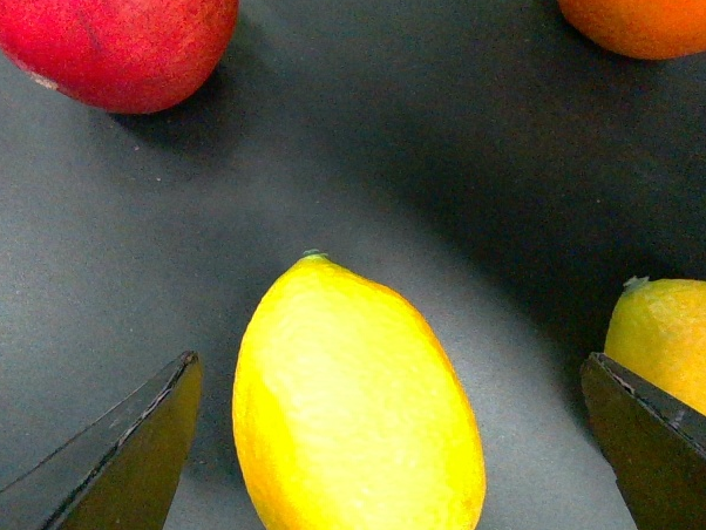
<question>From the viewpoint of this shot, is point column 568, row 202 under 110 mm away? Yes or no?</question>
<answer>No.</answer>
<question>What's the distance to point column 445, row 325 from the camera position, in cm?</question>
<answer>About 17.1 cm.</answer>
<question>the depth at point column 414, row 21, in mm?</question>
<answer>About 201 mm.</answer>
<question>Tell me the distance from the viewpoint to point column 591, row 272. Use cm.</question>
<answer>About 18.0 cm.</answer>
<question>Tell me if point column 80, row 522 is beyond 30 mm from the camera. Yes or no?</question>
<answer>Yes.</answer>
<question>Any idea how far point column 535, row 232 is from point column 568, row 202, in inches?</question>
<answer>About 0.8 in.</answer>
